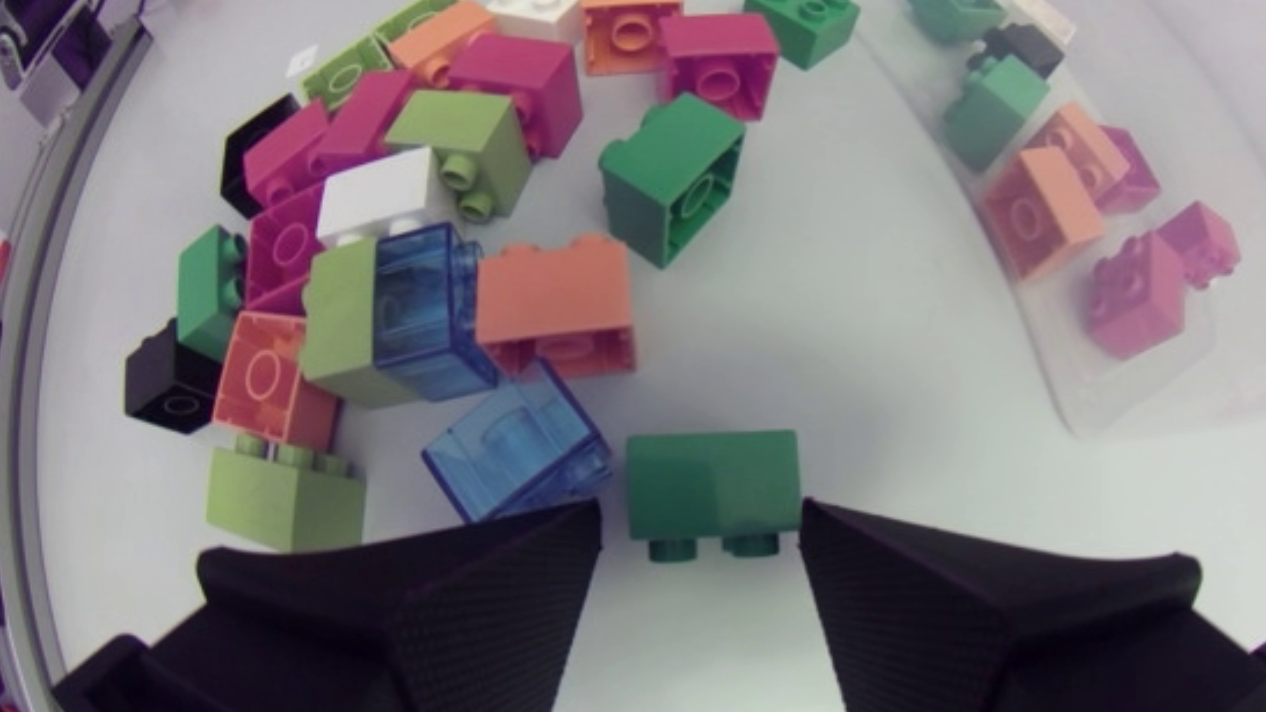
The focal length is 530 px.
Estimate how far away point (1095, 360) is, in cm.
11.6
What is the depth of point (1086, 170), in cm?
9.8
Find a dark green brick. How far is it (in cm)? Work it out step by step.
Pixel: (710, 476)
Edges: (627, 499), (801, 493)
Size in pixels = √((801 - 627)² + (499 - 493)²) = 174 px
Physical size ≈ 3.7 cm
Distance = focal length × physical size / size in pixels = 530 × 3.7 / 174 = 11.3 cm
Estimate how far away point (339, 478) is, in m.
0.101
